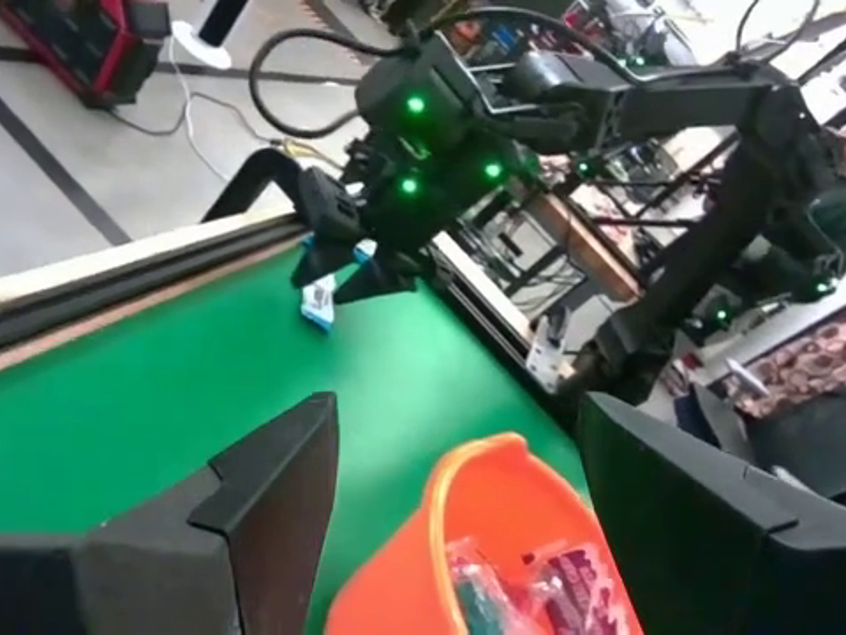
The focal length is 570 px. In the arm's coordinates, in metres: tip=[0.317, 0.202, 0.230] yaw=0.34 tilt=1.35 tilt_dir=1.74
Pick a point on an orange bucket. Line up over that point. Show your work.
Orange bucket: pixel (483, 547)
Where the gripper would land: below the picture
Offset right in the picture ≈ 0.175 m
Offset up in the picture ≈ 0.128 m
Picture right, in the arm's axes = (cos(yaw), sin(yaw)) = (cos(0.34), sin(0.34)) = (0.943, 0.333)
Picture up, in the arm's axes = (-sin(yaw), cos(yaw)) = (-0.333, 0.943)
Move = offset right × picture right + offset up × picture up = 0.175 × (0.943, 0.333) + 0.128 × (-0.333, 0.943) = (0.122, 0.179) m
New position = tip + move = (0.317, 0.202) + (0.122, 0.179) = (0.439, 0.381) m
Distance to move = √(0.122² + 0.179²) = 0.217 m
Lined up before the move (within 0.02 m)? 0.217 ≥ 0.02, so no
